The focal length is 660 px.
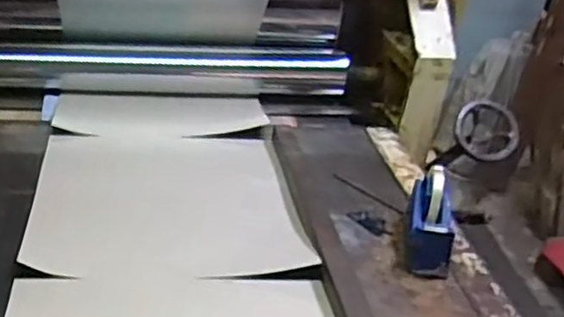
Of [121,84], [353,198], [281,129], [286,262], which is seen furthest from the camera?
[121,84]

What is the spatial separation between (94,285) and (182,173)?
0.37 m

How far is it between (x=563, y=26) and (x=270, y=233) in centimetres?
176.7

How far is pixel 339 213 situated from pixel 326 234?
131 millimetres

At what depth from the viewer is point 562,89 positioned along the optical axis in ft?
8.29

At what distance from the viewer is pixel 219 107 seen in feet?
4.87

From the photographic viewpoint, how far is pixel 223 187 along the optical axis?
3.953 feet

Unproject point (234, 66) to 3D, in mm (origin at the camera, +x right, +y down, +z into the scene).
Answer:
(-115, -211, 1543)

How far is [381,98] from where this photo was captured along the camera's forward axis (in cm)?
158.6

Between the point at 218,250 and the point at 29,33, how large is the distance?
2.460ft

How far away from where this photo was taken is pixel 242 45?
1.53 meters

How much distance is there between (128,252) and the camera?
38.11 inches

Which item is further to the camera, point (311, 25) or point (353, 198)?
point (311, 25)

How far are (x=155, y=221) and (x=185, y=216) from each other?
0.174ft

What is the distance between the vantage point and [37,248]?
37.07 inches

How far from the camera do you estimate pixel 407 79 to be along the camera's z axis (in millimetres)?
1463

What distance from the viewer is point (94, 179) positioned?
115.1cm

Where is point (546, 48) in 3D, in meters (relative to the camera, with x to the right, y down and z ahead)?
(0.911, -0.381, 2.582)

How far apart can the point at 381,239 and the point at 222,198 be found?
27.5 centimetres

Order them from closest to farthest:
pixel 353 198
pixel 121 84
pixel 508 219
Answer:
pixel 353 198
pixel 121 84
pixel 508 219

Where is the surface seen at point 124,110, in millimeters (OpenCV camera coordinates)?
(-338, -104, 1387)

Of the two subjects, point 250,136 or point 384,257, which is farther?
point 250,136
